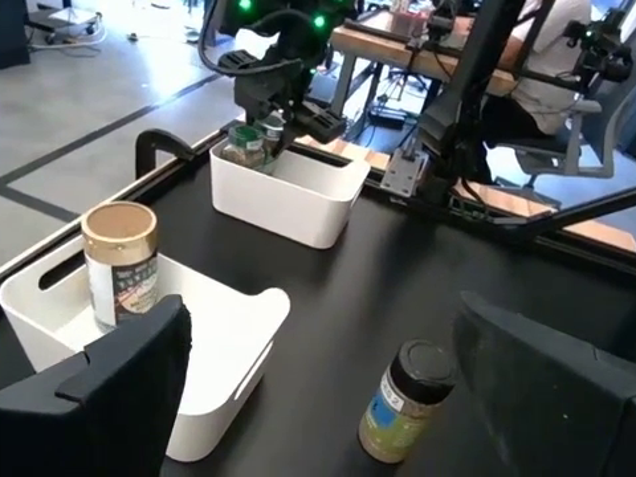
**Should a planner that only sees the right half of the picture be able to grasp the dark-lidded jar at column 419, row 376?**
yes

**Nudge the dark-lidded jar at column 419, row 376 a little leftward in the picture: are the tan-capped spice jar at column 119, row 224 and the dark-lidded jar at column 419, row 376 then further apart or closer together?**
closer together

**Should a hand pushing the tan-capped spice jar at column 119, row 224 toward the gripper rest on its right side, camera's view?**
no

